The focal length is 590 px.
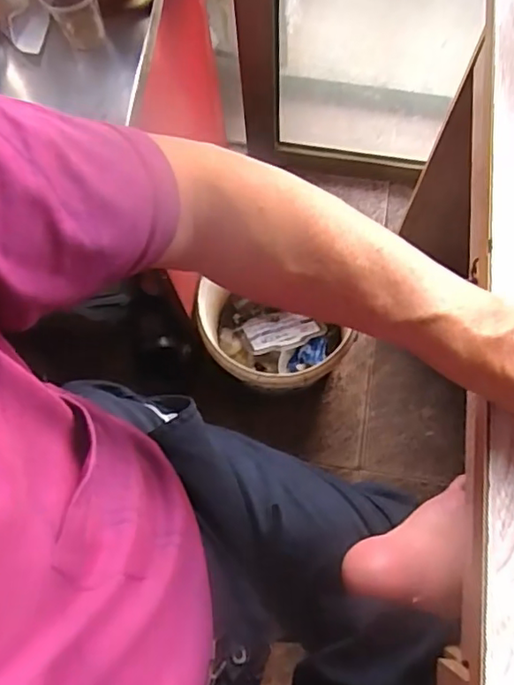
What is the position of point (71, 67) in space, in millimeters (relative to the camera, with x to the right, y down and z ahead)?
(-182, -276, 574)

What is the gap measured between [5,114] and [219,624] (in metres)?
0.397

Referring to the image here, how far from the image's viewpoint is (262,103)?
2.566 feet

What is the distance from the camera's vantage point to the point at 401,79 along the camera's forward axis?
1314 millimetres

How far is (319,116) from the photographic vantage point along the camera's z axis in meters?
1.230

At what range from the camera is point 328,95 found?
1223mm

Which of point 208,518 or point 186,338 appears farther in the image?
point 186,338

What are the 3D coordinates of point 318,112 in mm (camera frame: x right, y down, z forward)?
(136, -503, 1236)

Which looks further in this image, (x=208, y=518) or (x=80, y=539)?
(x=208, y=518)

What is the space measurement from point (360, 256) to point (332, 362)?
573 mm

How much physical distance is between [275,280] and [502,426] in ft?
0.563

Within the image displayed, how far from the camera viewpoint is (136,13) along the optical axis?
22.44 inches

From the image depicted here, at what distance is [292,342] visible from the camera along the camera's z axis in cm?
107.1

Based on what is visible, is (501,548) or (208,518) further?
(208,518)

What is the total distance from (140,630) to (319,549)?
9.25 inches

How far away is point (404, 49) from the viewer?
125.9 centimetres

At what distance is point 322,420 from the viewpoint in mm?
1143

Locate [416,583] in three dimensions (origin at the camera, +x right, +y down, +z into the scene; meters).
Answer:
(0.137, 0.201, 0.516)

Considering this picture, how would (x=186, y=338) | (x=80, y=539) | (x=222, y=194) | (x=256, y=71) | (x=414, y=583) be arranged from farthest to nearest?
(x=186, y=338), (x=256, y=71), (x=414, y=583), (x=222, y=194), (x=80, y=539)

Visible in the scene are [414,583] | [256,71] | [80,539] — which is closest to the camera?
[80,539]

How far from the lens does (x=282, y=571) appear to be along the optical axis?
558mm

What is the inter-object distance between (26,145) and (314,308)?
0.631ft

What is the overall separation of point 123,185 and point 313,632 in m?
0.453
